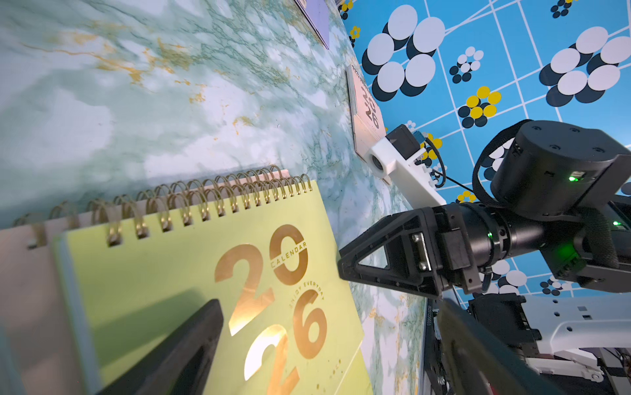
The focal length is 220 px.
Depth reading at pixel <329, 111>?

Roughly 344mm

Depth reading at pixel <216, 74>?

Roughly 176mm

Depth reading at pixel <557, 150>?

Roughly 155mm

